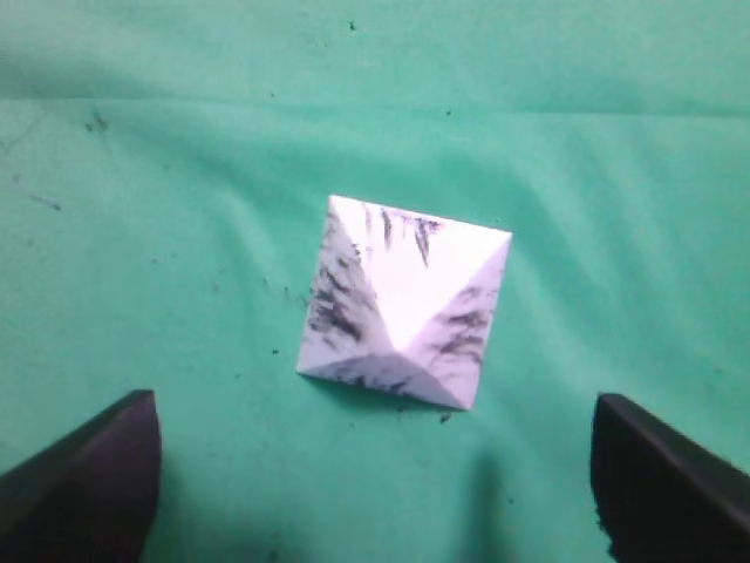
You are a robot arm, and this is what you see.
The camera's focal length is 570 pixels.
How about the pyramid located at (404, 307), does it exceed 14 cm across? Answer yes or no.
No.
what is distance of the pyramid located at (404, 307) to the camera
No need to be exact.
19 cm.
